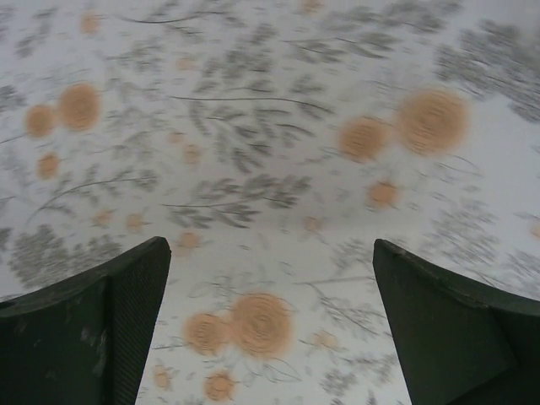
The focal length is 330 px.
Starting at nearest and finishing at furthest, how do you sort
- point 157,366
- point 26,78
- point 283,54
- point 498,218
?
1. point 498,218
2. point 283,54
3. point 157,366
4. point 26,78

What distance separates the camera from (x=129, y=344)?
0.11m

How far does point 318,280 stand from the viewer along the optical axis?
0.22 metres

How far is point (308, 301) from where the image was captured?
220 mm

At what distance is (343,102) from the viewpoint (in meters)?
0.22

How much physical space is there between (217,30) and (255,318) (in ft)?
0.68

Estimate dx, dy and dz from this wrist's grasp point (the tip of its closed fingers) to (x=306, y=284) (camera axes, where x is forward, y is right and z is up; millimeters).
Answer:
(71, 25, -36)

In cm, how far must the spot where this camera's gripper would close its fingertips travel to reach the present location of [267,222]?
7.8

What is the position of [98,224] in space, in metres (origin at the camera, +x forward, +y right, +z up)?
(0.259, -0.133, -0.017)

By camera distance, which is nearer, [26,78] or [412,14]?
[412,14]

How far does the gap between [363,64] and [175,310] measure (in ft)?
0.71

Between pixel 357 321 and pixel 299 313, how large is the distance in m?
0.04

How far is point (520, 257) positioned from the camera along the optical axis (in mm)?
191

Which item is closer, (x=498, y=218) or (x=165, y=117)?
(x=498, y=218)

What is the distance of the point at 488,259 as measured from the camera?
0.20m

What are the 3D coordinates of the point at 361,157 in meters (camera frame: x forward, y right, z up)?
(0.213, 0.061, 0.030)

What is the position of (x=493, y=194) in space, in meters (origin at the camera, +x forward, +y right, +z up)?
(0.195, 0.135, 0.005)

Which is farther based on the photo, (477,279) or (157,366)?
(157,366)

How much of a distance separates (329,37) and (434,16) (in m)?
0.06

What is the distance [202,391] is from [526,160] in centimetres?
25.9

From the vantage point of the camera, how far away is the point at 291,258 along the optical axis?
0.22 m

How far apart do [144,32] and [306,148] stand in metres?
0.16

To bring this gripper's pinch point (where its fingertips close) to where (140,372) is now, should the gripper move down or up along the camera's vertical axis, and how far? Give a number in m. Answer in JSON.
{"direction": "down", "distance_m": 0.043}

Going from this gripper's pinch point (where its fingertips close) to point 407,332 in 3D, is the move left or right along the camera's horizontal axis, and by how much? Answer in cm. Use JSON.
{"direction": "right", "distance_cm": 4.5}

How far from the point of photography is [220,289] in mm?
235

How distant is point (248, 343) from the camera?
0.23 metres

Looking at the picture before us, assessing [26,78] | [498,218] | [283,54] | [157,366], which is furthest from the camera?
[26,78]
